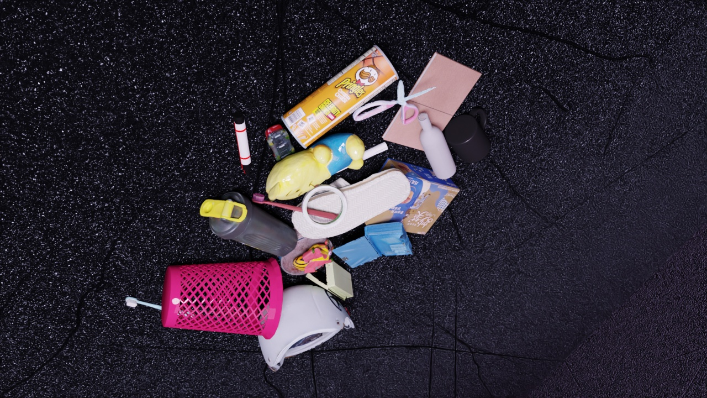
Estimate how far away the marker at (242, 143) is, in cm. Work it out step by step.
Edge pixels: (238, 112), (247, 173)
Actual span across the line of sight ≈ 11.7 cm
Span in pixels = √((247 − 238)² + (173 − 112)²) = 62 px
Focal length ≈ 510 px
Depth = focal length × actual span ÷ span in pixels = 510 × 11.7 ÷ 62 = 96.2 cm
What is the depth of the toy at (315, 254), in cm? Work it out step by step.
Edge pixels: (295, 268), (332, 246)
Actual span across the line of sight ≈ 9.9 cm
Span in pixels = √((332 − 295)² + (268 − 246)²) = 43 px
Depth = focal length × actual span ÷ span in pixels = 510 × 9.9 ÷ 43 = 117.4 cm
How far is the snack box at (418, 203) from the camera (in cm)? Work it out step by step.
Edge pixels: (381, 168), (458, 192)
Actual span across the line of sight ≈ 19.5 cm
Span in pixels = √((458 − 381)² + (192 − 168)²) = 81 px
Depth = focal length × actual span ÷ span in pixels = 510 × 19.5 ÷ 81 = 122.8 cm
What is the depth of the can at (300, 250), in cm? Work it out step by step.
Edge pixels: (281, 268), (326, 239)
Actual span across the line of sight ≈ 12.8 cm
Span in pixels = √((326 − 281)² + (268 − 239)²) = 54 px
Depth = focal length × actual span ÷ span in pixels = 510 × 12.8 ÷ 54 = 120.9 cm
